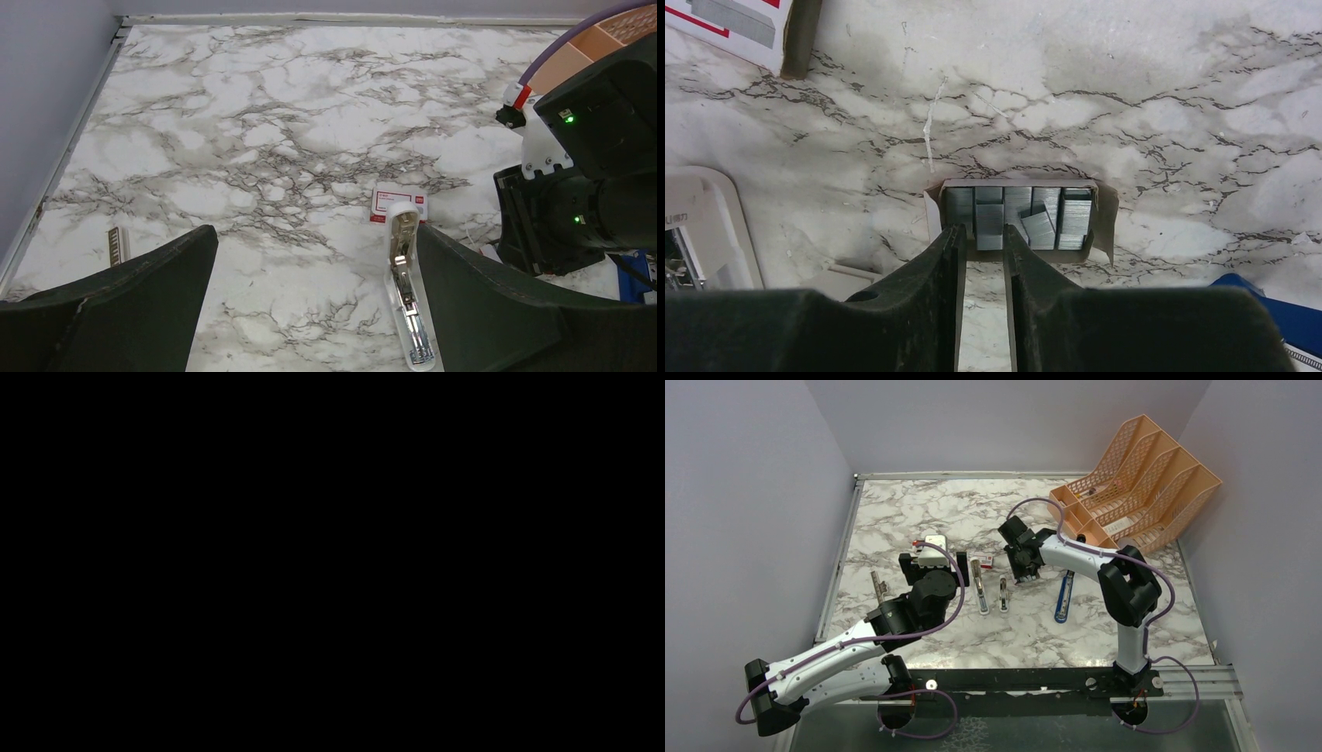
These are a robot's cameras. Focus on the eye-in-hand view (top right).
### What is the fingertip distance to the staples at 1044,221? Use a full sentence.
The gap from the gripper tips to the staples at 1044,221 is around 28mm.

